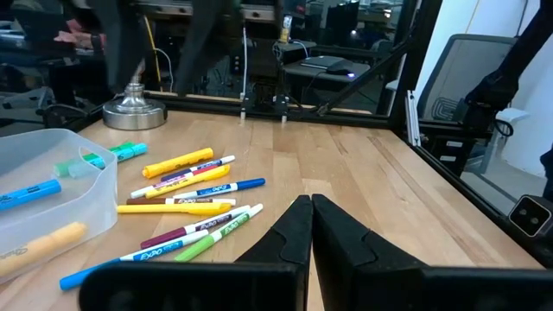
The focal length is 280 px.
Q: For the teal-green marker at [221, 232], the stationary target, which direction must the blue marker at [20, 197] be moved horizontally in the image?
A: right
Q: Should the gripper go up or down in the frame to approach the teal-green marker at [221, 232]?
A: down
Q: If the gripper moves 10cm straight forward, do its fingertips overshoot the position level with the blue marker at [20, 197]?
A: No.
